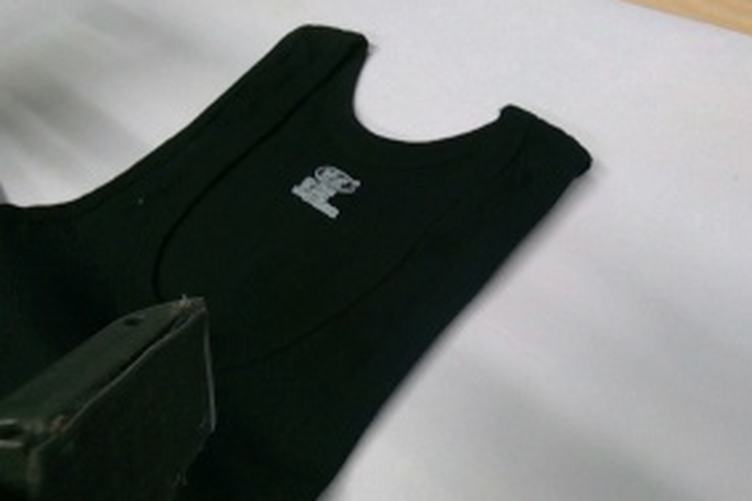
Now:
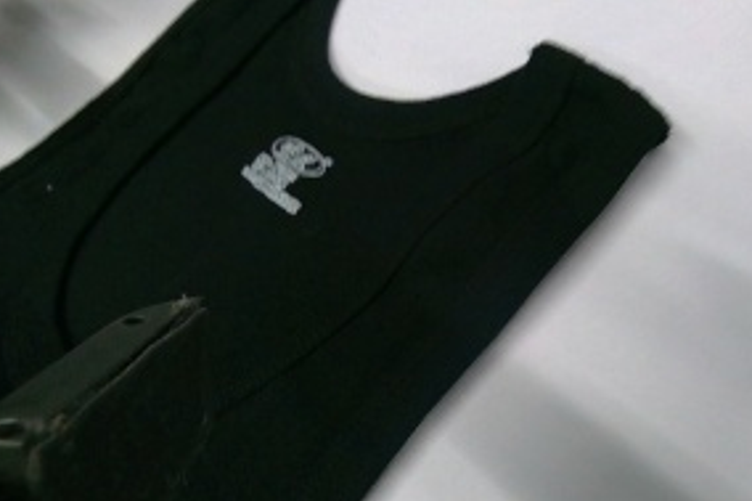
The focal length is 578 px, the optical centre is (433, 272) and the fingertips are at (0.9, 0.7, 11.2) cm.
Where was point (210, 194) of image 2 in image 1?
[268, 205]
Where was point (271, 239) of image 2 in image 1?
[317, 236]
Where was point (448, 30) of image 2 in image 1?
[442, 95]
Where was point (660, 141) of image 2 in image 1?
[584, 170]
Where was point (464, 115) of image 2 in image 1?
[454, 152]
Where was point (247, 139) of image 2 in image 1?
[296, 167]
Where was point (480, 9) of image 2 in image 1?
[464, 81]
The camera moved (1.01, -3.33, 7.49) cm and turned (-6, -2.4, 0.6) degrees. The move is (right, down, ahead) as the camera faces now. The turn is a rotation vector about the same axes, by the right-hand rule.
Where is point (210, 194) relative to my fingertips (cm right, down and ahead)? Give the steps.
Match in image 1: (268, 205)
Lens distortion: small
Without the rotation = (268, 205) rotated by (6, 2.4, -0.6) degrees = (290, 145)
Parallax in x = 290 − 210 = 80 px
Pixels from centre = 290 − 433 = -143 px
Depth = (focal length × move right − pixels from centre × move ahead) / parallax = (578 × 1.01 − (-143) × 7.49) / 80 = (583.78 − (-1071.07)) / 80 = 1654.85 / 80 = 20.7 cm
Right of the camera = (x − centre x) × depth / focal length = (210 − 433) × 20.7 / 578 = -8.0 cm
Down from the camera = (y − centre y) × depth / focal length = (194 − 272) × 20.7 / 578 = -2.8 cm
From the fingertips = (right, down, depth) − fingertips = (-8.0, -2.8, 20.7) − (0.9, 0.7, 11.2) = (-8.9, -3.5, 9.5) cm
Between the fingers? no
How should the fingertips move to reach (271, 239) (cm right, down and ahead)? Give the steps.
Match in image 1: (317, 236)
Lens distortion: small
Without the rotation = (317, 236) rotated by (6, 2.4, -0.6) degrees = (340, 176)
Parallax in x = 340 − 271 = 69 px
Pixels from centre = 340 − 433 = -93 px
Depth = (focal length × move right − pixels from centre × move ahead) / parallax = (578 × 1.01 − (-93) × 7.49) / 69 = (583.78 − (-696.57)) / 69 = 1280.35 / 69 = 18.6 cm
Right of the camera = (x − centre x) × depth / focal length = (271 − 433) × 18.6 / 578 = -5.2 cm
Down from the camera = (y − centre y) × depth / focal length = (239 − 272) × 18.6 / 578 = -1.1 cm
From the fingertips = (right, down, depth) − fingertips = (-5.2, -1.1, 18.6) − (0.9, 0.7, 11.2) = (-6.1, -1.8, 7.4) cm
Between the fingers? no
